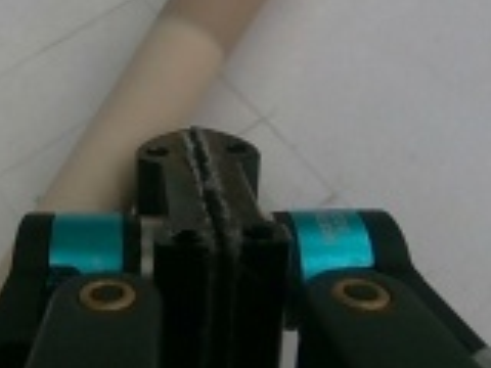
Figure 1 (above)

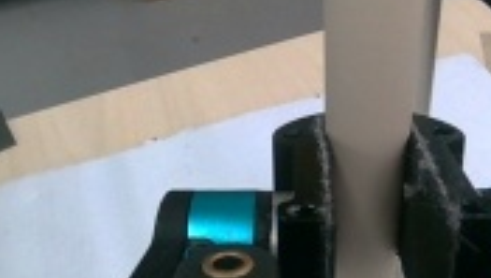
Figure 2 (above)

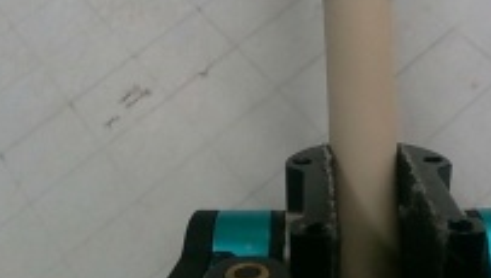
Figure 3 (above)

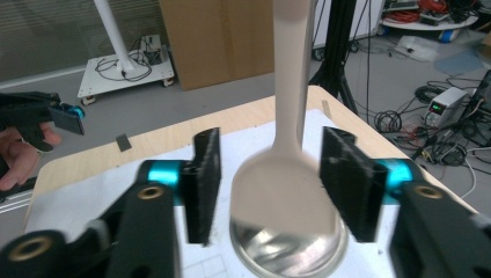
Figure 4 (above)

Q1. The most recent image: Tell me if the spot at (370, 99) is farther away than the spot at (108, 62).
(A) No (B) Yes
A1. A

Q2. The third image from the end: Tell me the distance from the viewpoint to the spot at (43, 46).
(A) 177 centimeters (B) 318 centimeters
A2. A

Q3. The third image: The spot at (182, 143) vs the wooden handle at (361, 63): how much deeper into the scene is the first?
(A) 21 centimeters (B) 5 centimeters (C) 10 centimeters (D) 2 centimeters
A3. B

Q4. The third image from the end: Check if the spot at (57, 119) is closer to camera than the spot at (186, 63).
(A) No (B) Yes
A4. B

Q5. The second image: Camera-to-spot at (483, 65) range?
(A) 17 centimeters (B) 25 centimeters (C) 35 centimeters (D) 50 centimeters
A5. D

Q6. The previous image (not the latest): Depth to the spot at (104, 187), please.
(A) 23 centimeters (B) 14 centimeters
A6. B

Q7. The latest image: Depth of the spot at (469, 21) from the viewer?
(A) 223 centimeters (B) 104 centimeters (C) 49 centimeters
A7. A

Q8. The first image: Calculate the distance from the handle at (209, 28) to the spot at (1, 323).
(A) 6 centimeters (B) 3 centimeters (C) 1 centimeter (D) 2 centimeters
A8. A

